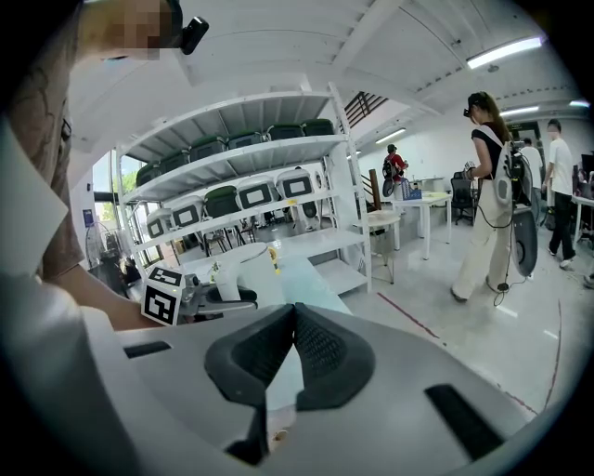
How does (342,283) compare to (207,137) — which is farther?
(342,283)

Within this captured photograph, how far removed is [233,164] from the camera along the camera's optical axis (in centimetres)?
104.7

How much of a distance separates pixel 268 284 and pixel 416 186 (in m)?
4.799

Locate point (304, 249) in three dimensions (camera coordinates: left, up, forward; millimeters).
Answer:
(-57, -113, 1121)

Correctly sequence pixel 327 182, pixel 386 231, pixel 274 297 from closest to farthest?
pixel 274 297 → pixel 327 182 → pixel 386 231

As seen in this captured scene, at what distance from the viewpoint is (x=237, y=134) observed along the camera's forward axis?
92.4 cm

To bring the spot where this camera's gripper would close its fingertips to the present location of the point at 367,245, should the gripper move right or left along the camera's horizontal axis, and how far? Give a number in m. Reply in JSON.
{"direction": "right", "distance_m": 0.629}

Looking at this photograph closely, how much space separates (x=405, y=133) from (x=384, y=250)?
401.3 cm

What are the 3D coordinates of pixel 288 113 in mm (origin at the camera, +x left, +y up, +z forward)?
(94, 1186, 1116)

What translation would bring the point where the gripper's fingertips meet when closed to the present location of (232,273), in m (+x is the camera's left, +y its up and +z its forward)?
(0.116, -0.019, 0.139)

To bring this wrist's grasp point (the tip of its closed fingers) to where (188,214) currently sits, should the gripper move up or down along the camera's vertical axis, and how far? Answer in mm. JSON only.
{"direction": "up", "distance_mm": 226}

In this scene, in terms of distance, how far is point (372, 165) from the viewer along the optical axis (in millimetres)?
4754

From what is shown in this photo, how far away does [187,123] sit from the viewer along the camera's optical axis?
2.564 ft

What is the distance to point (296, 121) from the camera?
1.284m

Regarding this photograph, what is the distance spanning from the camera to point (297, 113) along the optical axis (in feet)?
3.731

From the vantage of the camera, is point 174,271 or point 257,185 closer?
point 174,271

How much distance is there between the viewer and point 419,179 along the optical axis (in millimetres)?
3224

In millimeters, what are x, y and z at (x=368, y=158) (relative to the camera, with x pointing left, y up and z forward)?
(-2798, 3033, 4783)

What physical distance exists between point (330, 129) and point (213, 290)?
1391 millimetres

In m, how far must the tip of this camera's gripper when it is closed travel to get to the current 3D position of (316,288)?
0.485

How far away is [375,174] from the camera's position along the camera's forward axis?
3.683 m

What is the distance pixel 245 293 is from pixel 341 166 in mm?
1610

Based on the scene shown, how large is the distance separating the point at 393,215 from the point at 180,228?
204.6 cm

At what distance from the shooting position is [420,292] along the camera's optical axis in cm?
103.6

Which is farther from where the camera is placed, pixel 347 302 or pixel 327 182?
pixel 327 182

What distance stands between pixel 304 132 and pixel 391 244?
2.020 m

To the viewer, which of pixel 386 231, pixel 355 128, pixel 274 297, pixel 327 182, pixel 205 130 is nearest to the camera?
pixel 274 297
